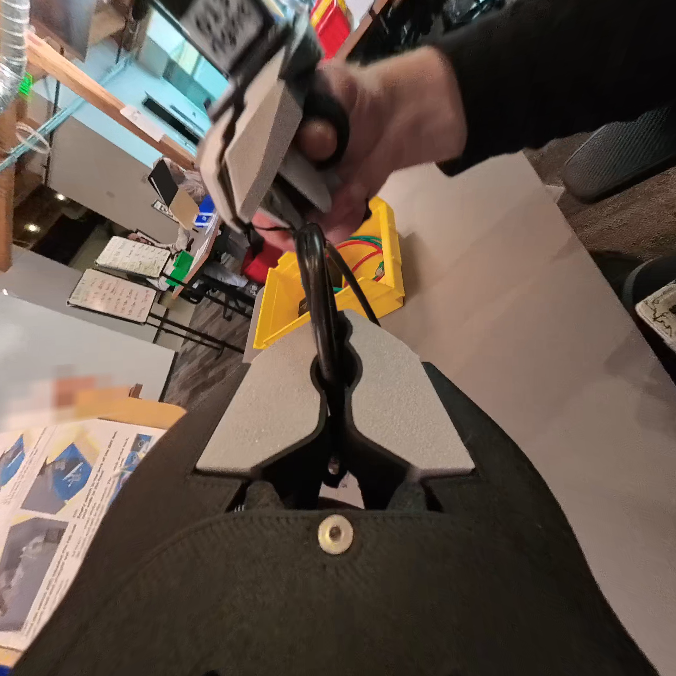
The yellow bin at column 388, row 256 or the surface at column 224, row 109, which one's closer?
The surface at column 224, row 109, by the look of it.
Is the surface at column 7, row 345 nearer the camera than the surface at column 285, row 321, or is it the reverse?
The closer one is the surface at column 285, row 321.
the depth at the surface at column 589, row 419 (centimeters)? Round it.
24 cm from the camera.
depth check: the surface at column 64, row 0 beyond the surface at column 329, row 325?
Yes.
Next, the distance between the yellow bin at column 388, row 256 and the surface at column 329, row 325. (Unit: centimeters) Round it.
36 cm or so.
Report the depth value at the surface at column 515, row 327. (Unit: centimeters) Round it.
The camera is 31 cm from the surface at column 515, row 327.
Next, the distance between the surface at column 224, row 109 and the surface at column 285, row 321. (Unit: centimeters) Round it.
Estimated: 46 cm.
